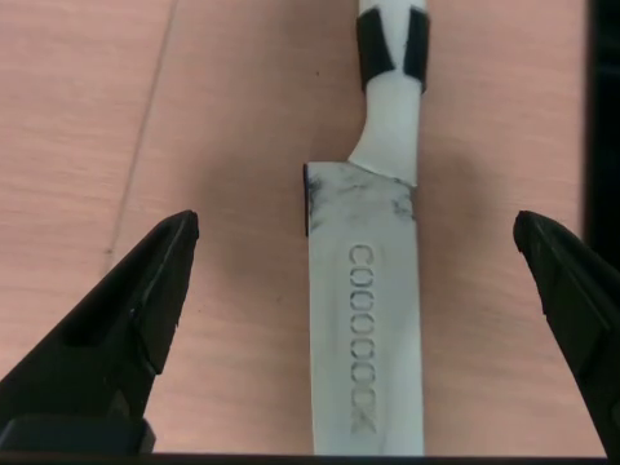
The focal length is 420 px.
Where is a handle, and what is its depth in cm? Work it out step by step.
Pixel: (394, 21)
Edges: (365, 89), (422, 93)
Apparent size = √((422 - 365)² + (93 - 89)²) = 57 px
Actual size ≈ 2.5 cm
Distance = focal length · actual size / apparent size = 420 · 2.5 / 57 = 18.4 cm
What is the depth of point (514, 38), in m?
0.212
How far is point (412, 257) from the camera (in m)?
0.172
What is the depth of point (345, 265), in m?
0.172
